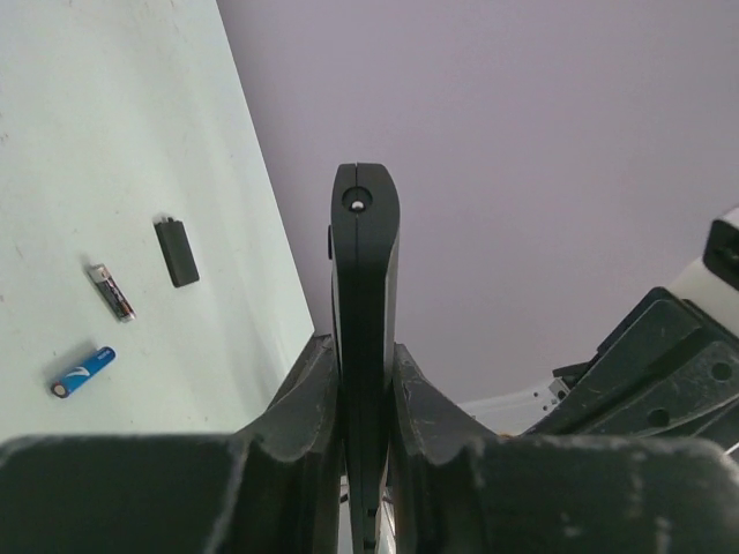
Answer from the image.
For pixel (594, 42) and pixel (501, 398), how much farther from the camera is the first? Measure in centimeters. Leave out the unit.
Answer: 15
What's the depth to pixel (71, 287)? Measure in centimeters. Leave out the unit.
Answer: 27
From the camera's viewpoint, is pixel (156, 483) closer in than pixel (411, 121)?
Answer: yes
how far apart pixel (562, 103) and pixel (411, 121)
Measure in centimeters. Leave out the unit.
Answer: 24
